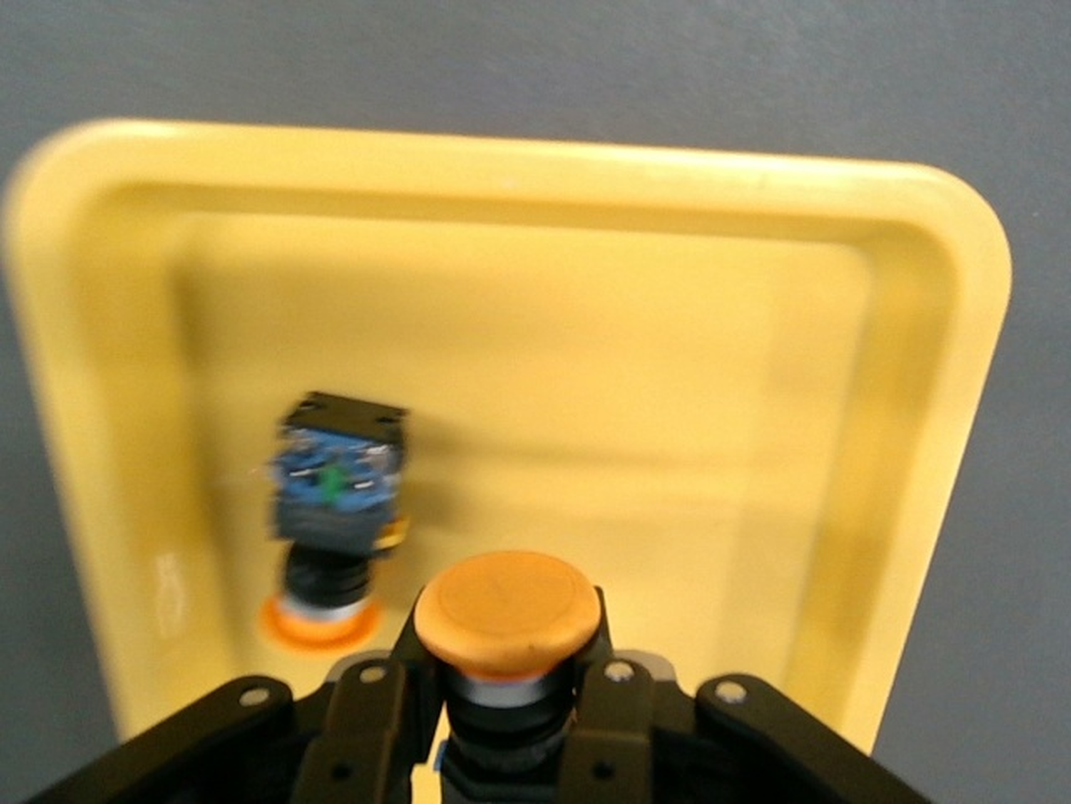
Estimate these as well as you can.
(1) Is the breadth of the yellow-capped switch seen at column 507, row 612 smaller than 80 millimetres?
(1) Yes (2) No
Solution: 1
